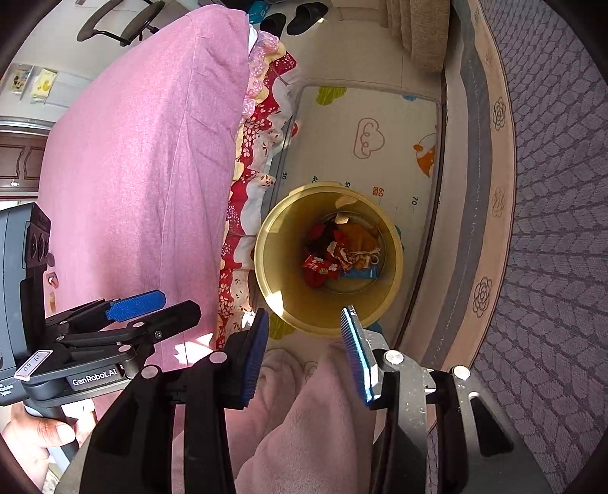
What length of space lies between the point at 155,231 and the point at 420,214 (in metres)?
0.630

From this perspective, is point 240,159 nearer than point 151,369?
No

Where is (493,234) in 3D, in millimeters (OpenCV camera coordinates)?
(185, -20, 170)

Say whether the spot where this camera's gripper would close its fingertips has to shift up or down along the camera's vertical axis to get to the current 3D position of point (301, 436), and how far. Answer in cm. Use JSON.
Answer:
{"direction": "down", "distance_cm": 23.8}

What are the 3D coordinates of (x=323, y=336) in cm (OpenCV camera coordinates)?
(3.9, 15.7, 43.2)

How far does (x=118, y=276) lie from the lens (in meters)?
0.278

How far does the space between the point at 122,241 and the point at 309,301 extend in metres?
0.422

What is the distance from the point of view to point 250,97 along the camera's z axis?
0.397 m

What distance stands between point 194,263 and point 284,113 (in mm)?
437

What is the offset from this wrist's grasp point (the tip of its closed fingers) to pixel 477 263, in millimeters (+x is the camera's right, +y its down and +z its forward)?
(186, -28, 69)

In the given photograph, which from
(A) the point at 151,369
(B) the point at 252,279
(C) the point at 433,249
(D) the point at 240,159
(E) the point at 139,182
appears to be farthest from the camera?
(B) the point at 252,279

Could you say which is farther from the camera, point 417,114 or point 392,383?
point 417,114

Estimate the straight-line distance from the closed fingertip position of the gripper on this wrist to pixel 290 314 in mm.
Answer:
335

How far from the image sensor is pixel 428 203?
0.580 meters

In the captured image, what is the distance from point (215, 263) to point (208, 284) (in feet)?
0.144

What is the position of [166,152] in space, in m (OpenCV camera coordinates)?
(-0.202, -0.151, 0.278)

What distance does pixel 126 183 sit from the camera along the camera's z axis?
254mm

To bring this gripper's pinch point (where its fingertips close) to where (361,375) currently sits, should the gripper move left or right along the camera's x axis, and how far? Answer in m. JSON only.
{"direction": "right", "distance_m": 0.020}

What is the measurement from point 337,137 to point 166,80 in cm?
53.0

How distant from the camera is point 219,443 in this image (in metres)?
0.041

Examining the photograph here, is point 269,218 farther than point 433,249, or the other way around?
point 433,249

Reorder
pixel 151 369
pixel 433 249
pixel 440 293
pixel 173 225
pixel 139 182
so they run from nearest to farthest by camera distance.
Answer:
pixel 151 369, pixel 139 182, pixel 173 225, pixel 440 293, pixel 433 249

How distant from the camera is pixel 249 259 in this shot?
631 mm

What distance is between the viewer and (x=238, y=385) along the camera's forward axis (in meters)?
0.065

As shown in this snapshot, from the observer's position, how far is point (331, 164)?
662 millimetres

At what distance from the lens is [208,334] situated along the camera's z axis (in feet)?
1.529

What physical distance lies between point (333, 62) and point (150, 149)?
738 mm
